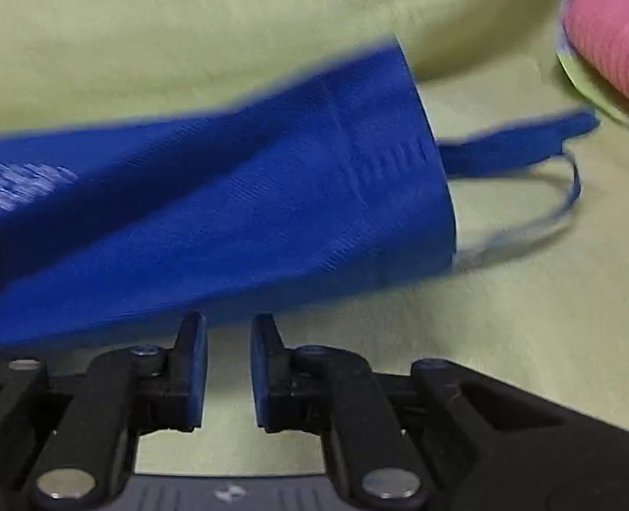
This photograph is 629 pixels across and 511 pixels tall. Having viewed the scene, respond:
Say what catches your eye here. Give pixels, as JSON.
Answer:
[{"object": "bag", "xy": [242, 205]}]

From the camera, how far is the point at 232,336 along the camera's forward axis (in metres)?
0.246

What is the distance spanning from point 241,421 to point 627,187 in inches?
11.47

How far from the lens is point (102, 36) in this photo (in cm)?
50.9

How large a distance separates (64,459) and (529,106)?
0.515 metres

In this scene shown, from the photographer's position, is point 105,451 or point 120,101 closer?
point 105,451

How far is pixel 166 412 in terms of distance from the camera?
0.087 m

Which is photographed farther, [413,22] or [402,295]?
[413,22]

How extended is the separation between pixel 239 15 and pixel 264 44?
38 mm

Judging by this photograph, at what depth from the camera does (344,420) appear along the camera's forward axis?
75 mm

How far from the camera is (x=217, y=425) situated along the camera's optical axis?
0.651 feet

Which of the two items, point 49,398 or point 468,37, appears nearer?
point 49,398

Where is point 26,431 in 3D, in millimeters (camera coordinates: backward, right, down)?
(-70, -41, 27)

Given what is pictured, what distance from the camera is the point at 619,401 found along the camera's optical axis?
0.183 metres

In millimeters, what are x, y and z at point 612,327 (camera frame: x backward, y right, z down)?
(-220, 133, 34)

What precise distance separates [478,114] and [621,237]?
0.755 feet

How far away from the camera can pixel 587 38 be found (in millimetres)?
463

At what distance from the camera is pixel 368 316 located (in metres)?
0.250
